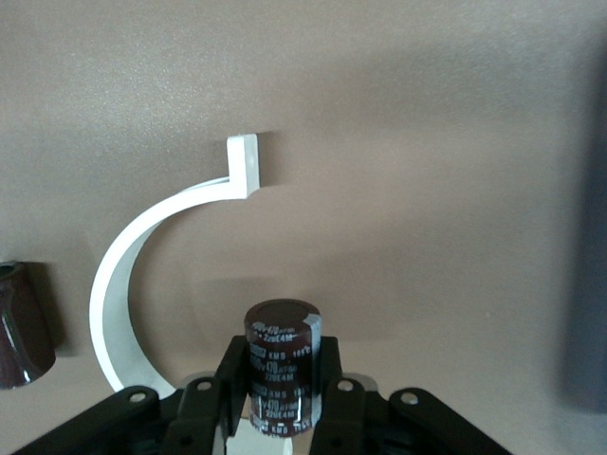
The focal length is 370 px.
* **the electrolytic capacitor depth value:** 5.2 inches
* **object length the electrolytic capacitor:** 2.0 inches
* **breadth of the electrolytic capacitor:** 1.0 inches
